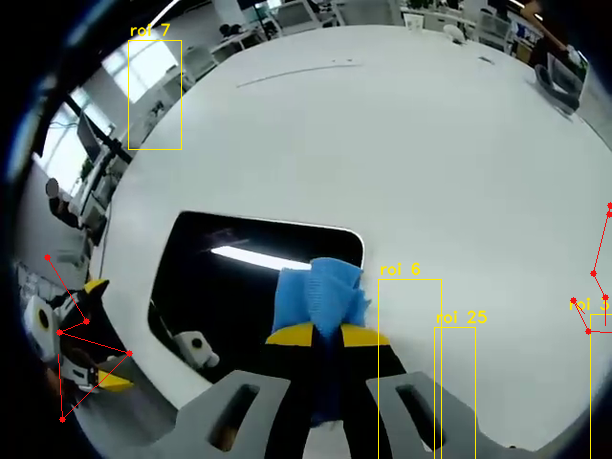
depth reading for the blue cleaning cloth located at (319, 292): 10.8 centimetres
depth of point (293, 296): 11.7 centimetres
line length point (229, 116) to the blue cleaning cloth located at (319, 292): 34.9 centimetres
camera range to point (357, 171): 17.7 centimetres
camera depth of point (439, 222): 14.1 centimetres
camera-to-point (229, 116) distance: 29.6 centimetres
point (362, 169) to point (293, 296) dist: 12.7 centimetres
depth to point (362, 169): 17.7 centimetres
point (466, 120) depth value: 17.4 centimetres
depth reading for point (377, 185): 16.7 centimetres
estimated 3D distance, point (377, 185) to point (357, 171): 2.4 centimetres
